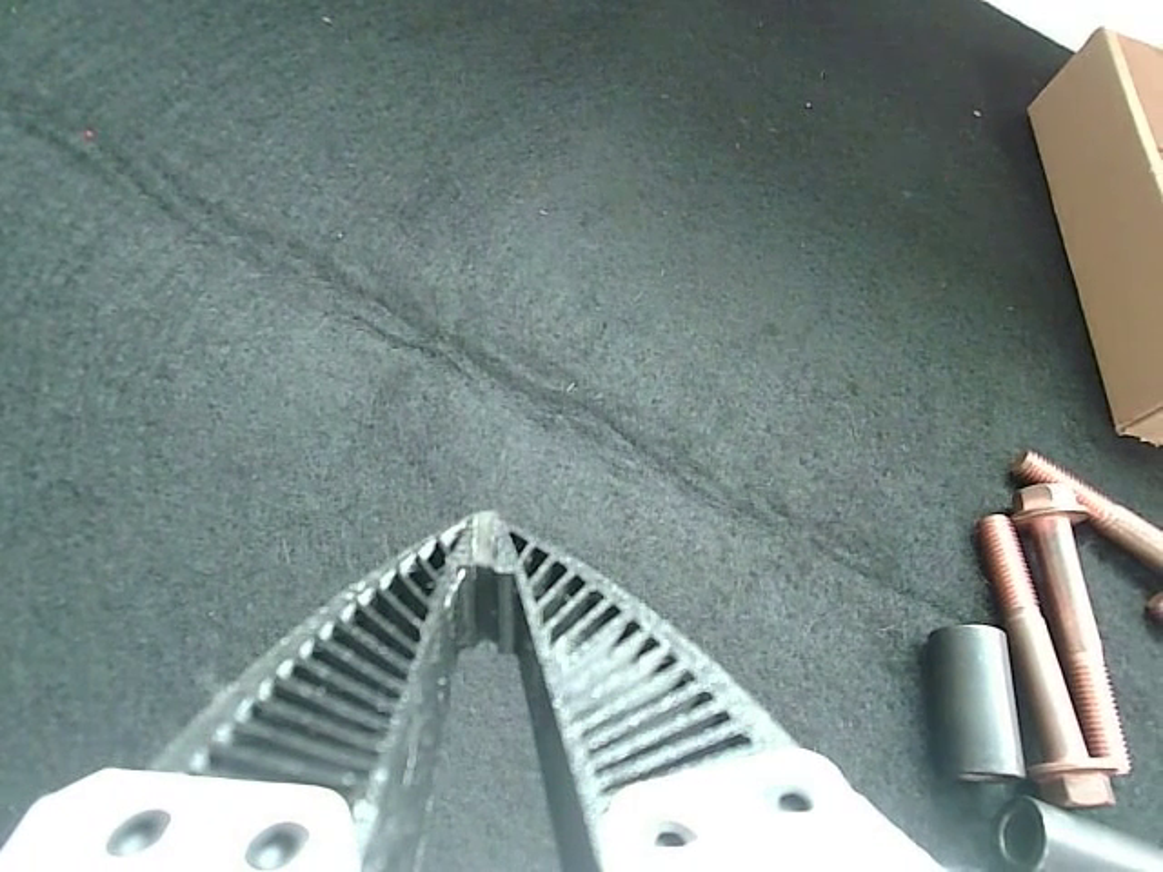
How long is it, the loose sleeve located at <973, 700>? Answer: 3.5 centimetres
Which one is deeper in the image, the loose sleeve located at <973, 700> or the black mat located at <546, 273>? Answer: the black mat
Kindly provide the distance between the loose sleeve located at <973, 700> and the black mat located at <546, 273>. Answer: 14.9 centimetres
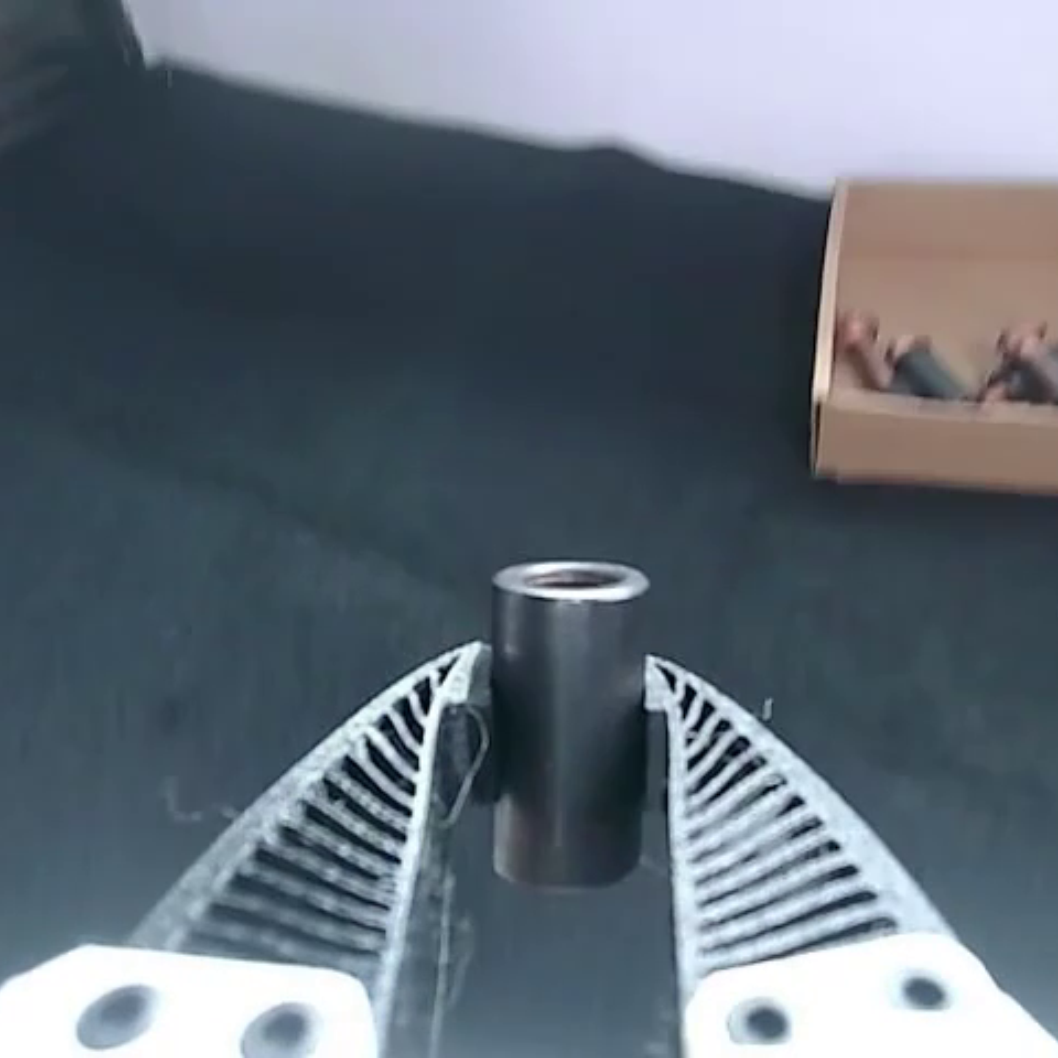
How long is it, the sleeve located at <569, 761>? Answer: 4.0 centimetres
